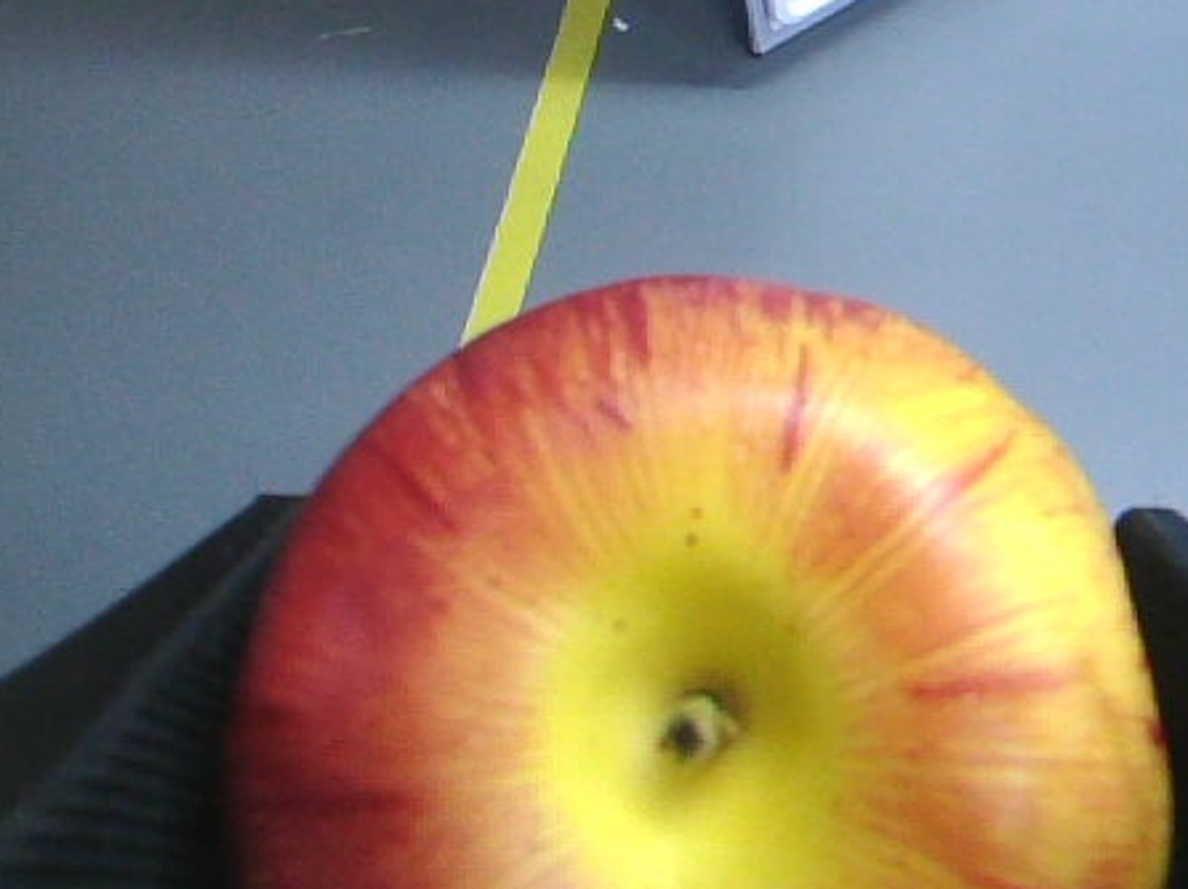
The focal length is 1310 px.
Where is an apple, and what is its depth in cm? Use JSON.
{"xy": [701, 618], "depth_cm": 9.6}
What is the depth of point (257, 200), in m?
1.53
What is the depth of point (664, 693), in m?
0.10
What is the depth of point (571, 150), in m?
1.49
